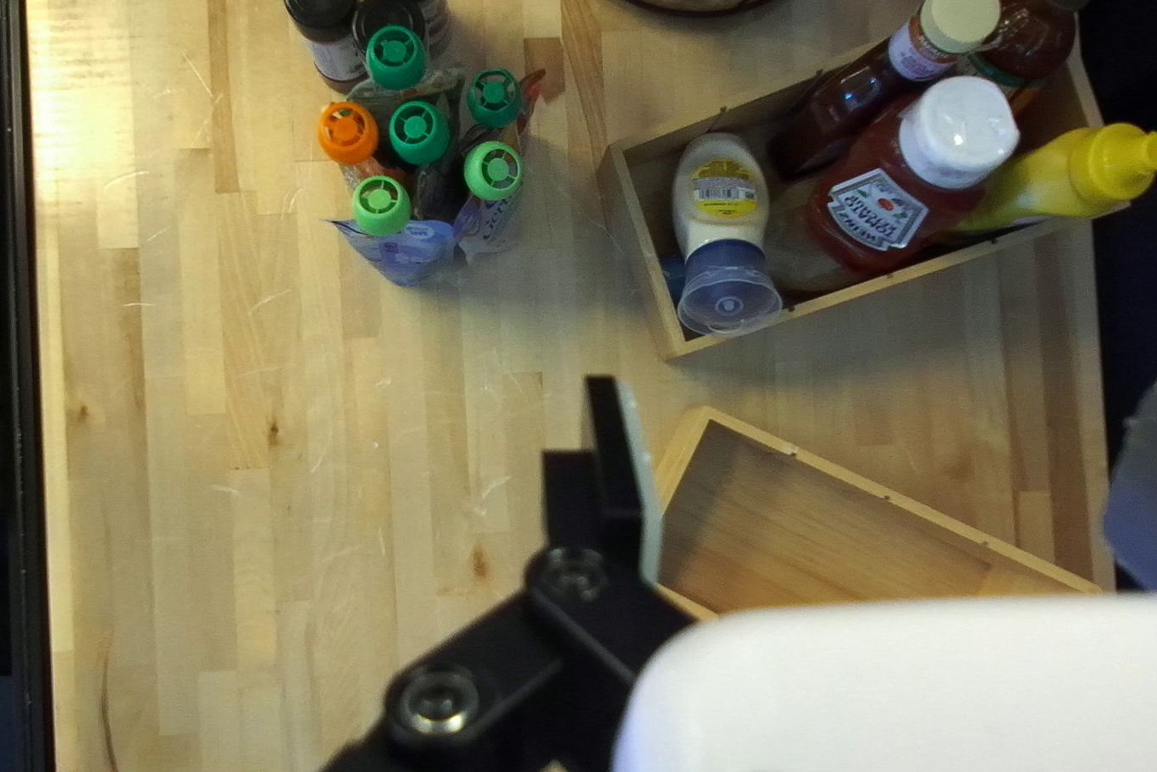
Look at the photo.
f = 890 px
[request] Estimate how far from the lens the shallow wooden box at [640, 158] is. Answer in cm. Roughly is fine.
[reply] About 61cm
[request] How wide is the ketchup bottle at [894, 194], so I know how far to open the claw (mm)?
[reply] About 72mm
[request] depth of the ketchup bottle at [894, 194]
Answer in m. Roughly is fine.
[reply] About 0.50m
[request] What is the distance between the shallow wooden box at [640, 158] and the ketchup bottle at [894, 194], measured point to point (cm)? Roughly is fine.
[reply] About 17cm
